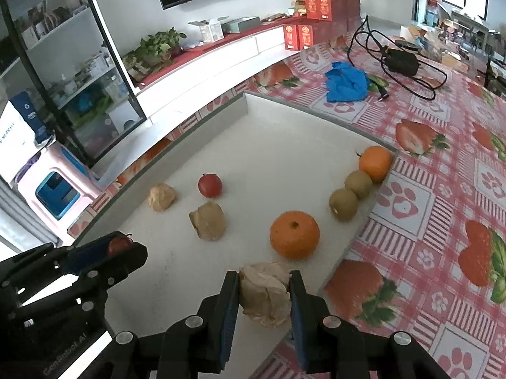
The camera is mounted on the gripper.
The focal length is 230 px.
Say how far the tan husked fruit at [265, 296] is from the orange at [294, 235].
A) 33 millimeters
B) 67 millimeters
C) 16 millimeters
Answer: B
Find the true width of the orange at [294, 235].
A) 17 millimeters
B) 82 millimeters
C) 179 millimeters
D) 37 millimeters
Answer: D
Check which of the orange at [294, 235] and the tan husked fruit at [265, 296] is farther from the camera.
A) the tan husked fruit
B) the orange
Answer: B
